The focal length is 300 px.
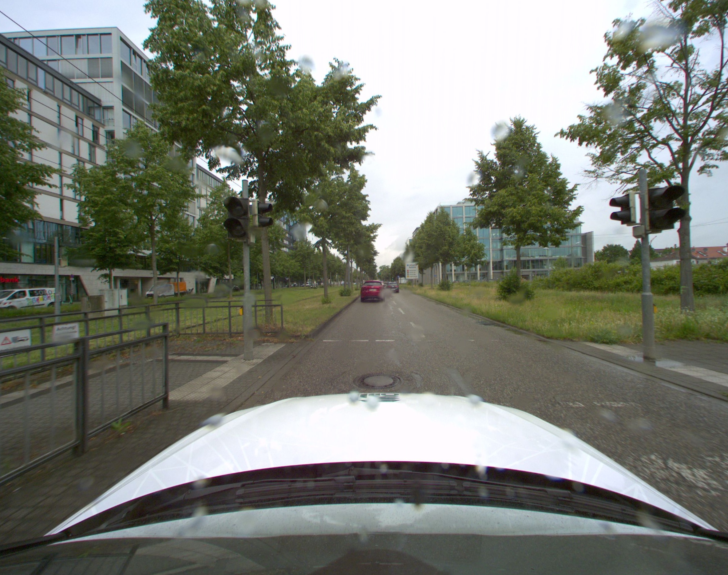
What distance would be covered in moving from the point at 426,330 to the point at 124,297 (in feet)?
52.9

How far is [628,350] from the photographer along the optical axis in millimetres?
6090

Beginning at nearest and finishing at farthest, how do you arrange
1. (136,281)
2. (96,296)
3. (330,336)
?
(330,336)
(96,296)
(136,281)

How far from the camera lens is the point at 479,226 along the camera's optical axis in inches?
693

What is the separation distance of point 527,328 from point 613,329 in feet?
7.06

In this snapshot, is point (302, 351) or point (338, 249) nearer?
point (302, 351)

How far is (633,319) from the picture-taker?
8.19 m

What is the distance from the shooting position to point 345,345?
6.99 meters

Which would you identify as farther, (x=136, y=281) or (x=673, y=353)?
(x=136, y=281)

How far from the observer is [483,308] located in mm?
13683

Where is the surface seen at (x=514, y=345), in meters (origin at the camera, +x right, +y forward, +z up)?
(3.53, 6.94, -1.34)

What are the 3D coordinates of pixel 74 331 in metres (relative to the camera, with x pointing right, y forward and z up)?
(-4.97, 5.26, -0.74)

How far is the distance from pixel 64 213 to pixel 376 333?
49.5m

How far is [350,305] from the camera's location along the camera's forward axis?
1929 centimetres

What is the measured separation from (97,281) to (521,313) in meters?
53.7

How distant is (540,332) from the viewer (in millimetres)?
8111

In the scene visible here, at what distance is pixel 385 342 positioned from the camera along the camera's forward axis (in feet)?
24.6

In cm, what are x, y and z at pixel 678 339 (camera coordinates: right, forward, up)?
(732, 681, -119)

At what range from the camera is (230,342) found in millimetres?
7502

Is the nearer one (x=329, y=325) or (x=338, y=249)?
(x=329, y=325)

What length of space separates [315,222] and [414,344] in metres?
11.3

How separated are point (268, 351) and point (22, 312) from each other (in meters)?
26.7

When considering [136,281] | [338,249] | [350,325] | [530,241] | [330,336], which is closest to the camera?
[330,336]
